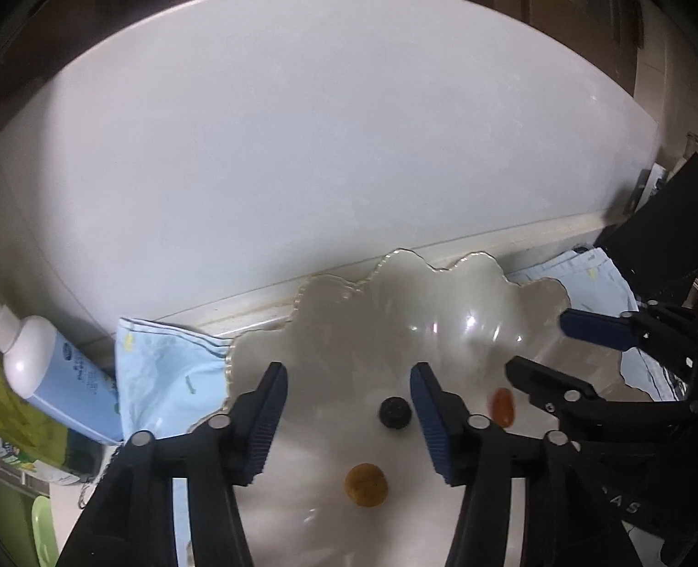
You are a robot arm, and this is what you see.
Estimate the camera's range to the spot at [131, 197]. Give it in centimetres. 11.3
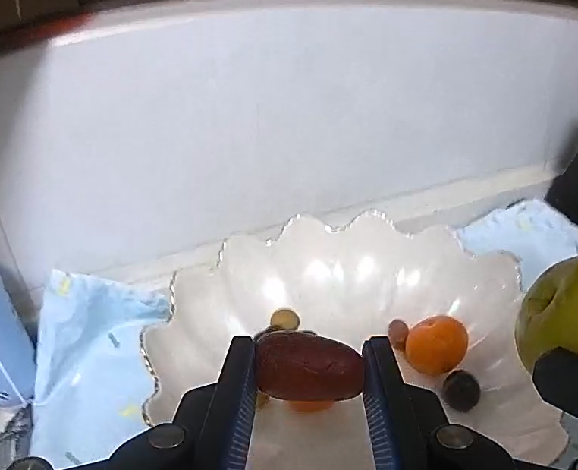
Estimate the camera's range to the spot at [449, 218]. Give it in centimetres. 47.7
